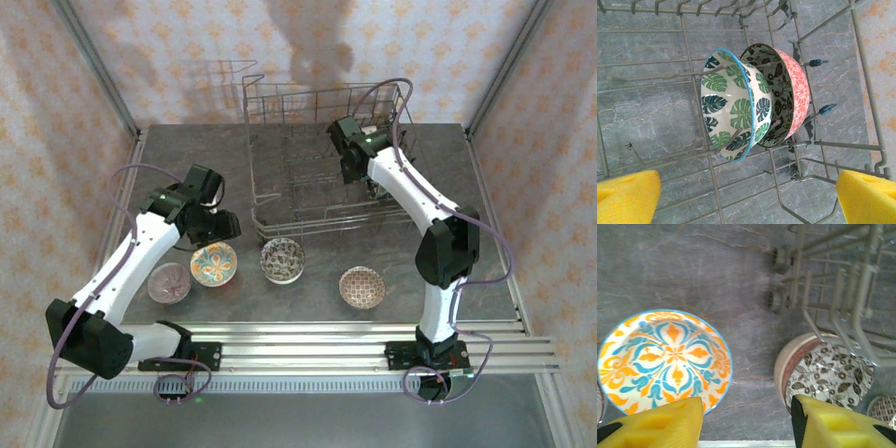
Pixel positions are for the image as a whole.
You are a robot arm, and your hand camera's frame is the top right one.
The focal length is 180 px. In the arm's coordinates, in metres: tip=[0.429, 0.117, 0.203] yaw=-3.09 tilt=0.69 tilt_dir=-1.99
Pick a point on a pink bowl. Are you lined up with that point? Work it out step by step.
Pink bowl: at (795, 88)
Spot straight below the gripper: (707, 155)
Gap right in the picture ~ 0.059 m
Gap up in the picture ~ 0.065 m
Picture right, in the arm's axes = (cos(yaw), sin(yaw)) = (cos(-3.09), sin(-3.09)) = (-0.999, -0.052)
Picture up, in the arm's axes = (-sin(yaw), cos(yaw)) = (0.052, -0.999)
Move = gap right * picture right + gap up * picture up = 0.059 * (-0.999, -0.052) + 0.065 * (0.052, -0.999) = (-0.056, -0.068) m
New position = tip + move = (0.429, 0.117) + (-0.056, -0.068) = (0.373, 0.049) m
Length of the move = sqrt((-0.056)**2 + (-0.068)**2) = 0.088 m
Lined up (within 0.02 m)? 0.088 >= 0.02, so no
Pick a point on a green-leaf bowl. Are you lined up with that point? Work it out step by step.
Green-leaf bowl: at (732, 105)
Spot straight below the gripper: (707, 155)
Gap right in the picture ~ 0.033 m
Gap up in the picture ~ 0.066 m
Picture right, in the arm's axes = (cos(yaw), sin(yaw)) = (cos(-3.09), sin(-3.09)) = (-0.999, -0.052)
Picture up, in the arm's axes = (-sin(yaw), cos(yaw)) = (0.052, -0.999)
Move = gap right * picture right + gap up * picture up = 0.033 * (-0.999, -0.052) + 0.066 * (0.052, -0.999) = (-0.030, -0.068) m
New position = tip + move = (0.429, 0.117) + (-0.030, -0.068) = (0.399, 0.049) m
Length of the move = sqrt((-0.030)**2 + (-0.068)**2) = 0.074 m
Lined up (within 0.02 m)? 0.074 >= 0.02, so no
